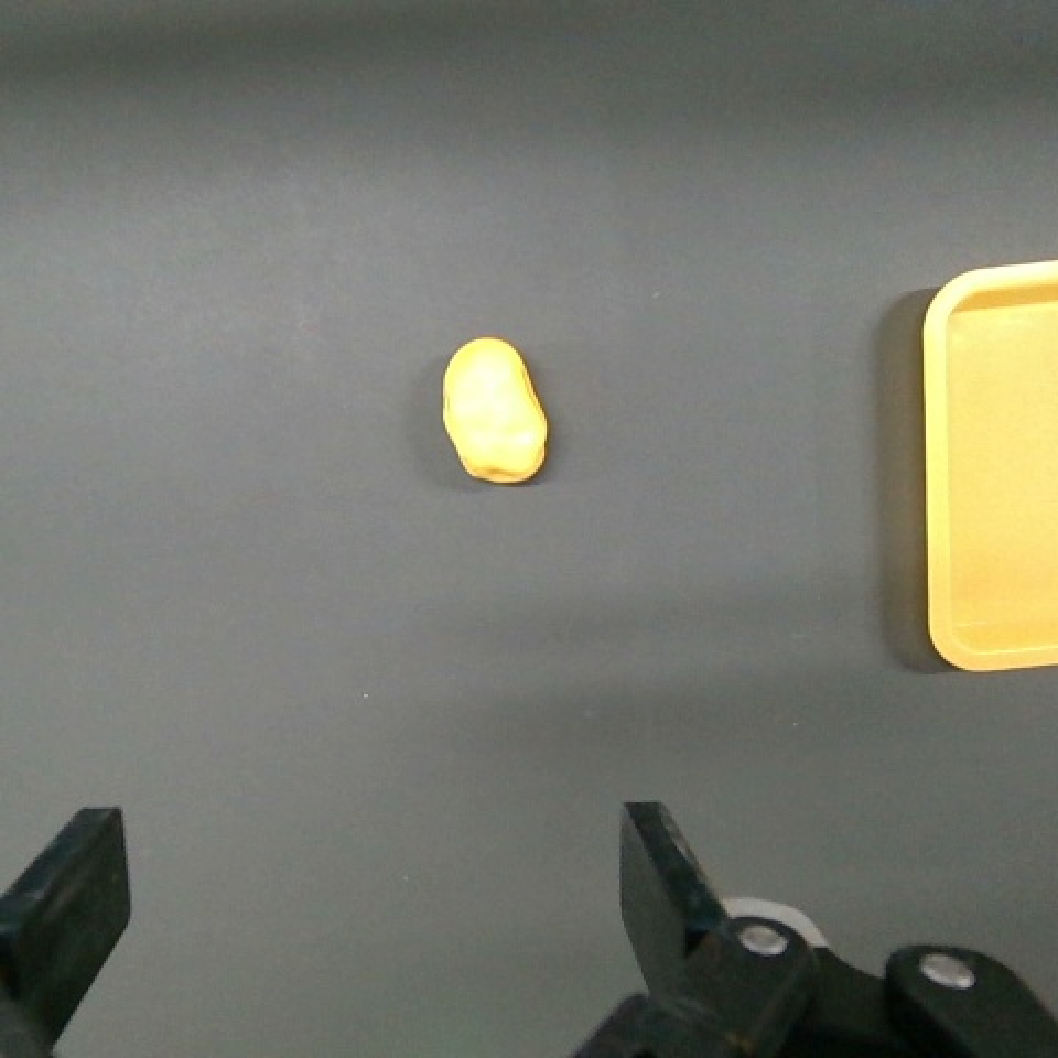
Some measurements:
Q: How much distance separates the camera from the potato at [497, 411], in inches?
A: Estimated at 21 in.
